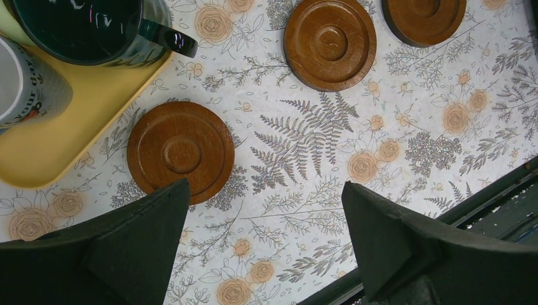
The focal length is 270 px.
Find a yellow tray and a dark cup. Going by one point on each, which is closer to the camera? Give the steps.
Yellow tray: pixel (44, 146), depth ≈ 26.8 cm
Dark cup: pixel (58, 21), depth ≈ 19.9 cm
Depths: 19.9 < 26.8
Closer to the camera: dark cup
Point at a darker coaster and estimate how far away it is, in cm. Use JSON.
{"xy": [422, 20], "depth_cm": 33.0}
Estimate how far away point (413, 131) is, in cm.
34.7
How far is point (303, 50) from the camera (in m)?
0.30
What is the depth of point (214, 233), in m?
0.31
